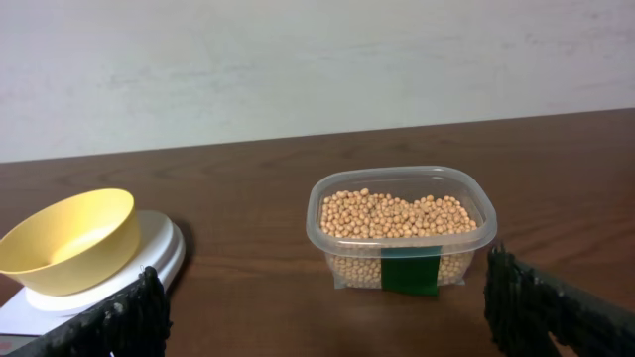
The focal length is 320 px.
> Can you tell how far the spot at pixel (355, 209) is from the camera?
The spot at pixel (355, 209) sits 11.9 inches from the camera.
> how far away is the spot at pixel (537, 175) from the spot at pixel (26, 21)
The spot at pixel (26, 21) and the spot at pixel (537, 175) are 33.1 inches apart.
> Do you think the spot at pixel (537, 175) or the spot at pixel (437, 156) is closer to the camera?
Weighing the spot at pixel (537, 175) against the spot at pixel (437, 156) for camera distance, the nearer is the spot at pixel (537, 175).
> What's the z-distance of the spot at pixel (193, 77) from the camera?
The distance from the camera to the spot at pixel (193, 77) comes out to 22.8 inches.
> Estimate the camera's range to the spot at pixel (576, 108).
The picture puts the spot at pixel (576, 108) at a depth of 22.0 inches.
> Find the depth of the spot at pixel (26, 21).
In camera coordinates, the spot at pixel (26, 21) has a depth of 21.6 inches.
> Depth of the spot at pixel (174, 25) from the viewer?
The spot at pixel (174, 25) lies at roughly 21.1 inches from the camera.
